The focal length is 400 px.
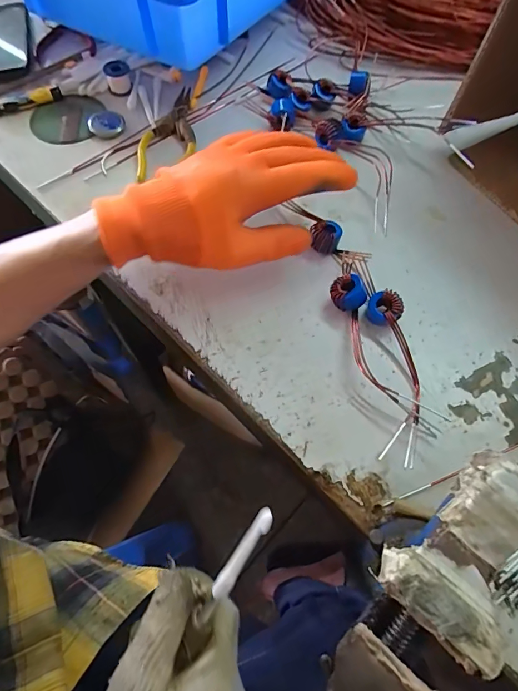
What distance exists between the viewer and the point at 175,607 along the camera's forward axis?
25.3 cm

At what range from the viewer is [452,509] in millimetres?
221

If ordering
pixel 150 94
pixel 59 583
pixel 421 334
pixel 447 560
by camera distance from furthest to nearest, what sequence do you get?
pixel 150 94 → pixel 59 583 → pixel 421 334 → pixel 447 560

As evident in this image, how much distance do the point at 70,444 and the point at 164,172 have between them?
2.175 feet

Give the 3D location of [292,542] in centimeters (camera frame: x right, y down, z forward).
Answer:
(7.3, 42.4, 87.1)

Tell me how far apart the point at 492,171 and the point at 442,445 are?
313mm

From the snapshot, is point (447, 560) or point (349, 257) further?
point (349, 257)

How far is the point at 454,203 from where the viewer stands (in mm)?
423

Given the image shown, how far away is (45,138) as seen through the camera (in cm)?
44.6

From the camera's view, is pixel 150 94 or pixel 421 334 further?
pixel 150 94

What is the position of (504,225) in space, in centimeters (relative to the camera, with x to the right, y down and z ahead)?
(24.9, -12.2, 41.0)

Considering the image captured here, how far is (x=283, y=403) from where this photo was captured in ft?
1.05

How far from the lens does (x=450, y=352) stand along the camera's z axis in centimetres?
34.6

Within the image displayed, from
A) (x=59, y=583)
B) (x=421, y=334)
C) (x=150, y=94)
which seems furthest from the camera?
(x=150, y=94)

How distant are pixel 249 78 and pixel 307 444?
1.506 ft

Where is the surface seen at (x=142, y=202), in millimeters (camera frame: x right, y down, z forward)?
(-87, -106, 300)

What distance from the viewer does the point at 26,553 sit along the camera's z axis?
1.213 ft

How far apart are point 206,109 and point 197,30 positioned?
77 millimetres

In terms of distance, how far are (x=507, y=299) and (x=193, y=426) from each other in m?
0.80

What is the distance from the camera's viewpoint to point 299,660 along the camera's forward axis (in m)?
0.35

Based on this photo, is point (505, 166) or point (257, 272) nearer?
point (257, 272)

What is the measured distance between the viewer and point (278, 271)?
0.38 metres

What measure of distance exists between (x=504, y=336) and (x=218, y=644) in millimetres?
326
